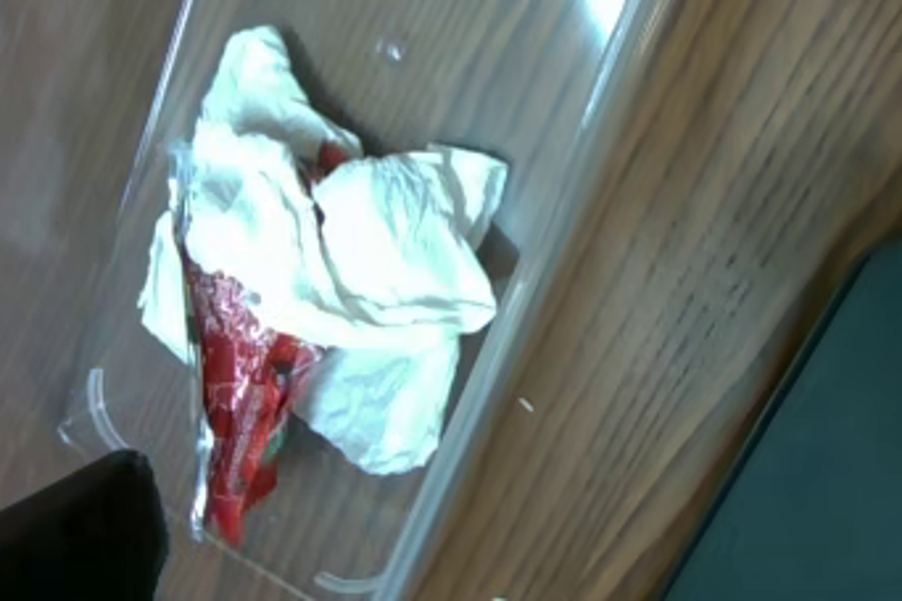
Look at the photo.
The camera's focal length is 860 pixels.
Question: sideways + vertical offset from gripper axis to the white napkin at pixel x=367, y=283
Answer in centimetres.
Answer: 6.2 cm to the left; 6.4 cm down.

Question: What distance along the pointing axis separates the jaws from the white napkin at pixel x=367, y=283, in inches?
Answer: 6.0 in.

